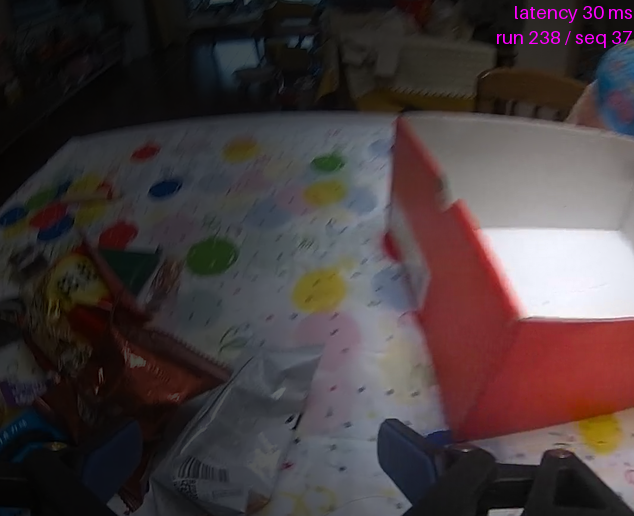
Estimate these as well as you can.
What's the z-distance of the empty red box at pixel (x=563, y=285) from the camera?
Roughly 34.3 cm
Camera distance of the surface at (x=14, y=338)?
Roughly 28.9 cm
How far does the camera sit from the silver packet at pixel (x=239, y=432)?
Roughly 22.2 cm
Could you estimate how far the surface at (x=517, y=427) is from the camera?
Roughly 23.6 cm
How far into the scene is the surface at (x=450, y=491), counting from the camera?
Roughly 7.2 cm
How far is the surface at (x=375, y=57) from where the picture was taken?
Roughly 179.4 cm
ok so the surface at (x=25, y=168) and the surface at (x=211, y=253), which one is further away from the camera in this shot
The surface at (x=25, y=168)
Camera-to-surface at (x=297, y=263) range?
Roughly 35.9 cm
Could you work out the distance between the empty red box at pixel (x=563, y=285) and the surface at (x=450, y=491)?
Roughly 33.1 cm
